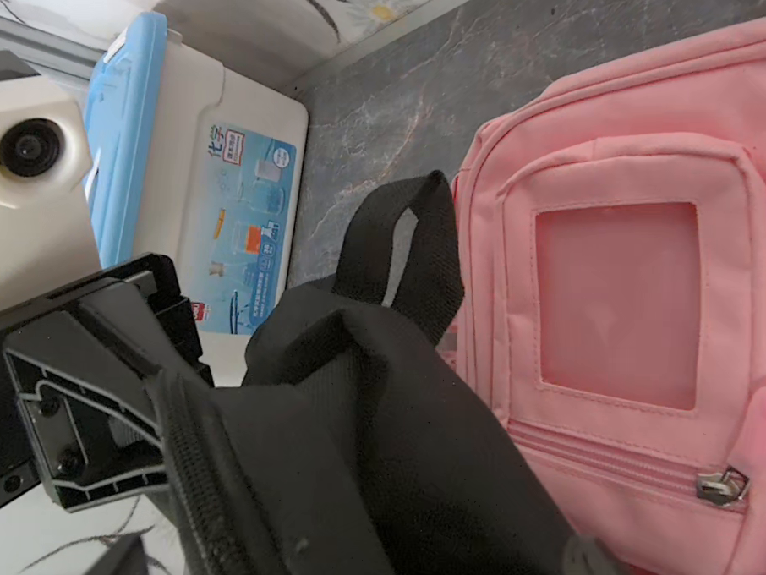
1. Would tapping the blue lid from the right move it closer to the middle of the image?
no
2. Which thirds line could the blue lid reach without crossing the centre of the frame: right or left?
left
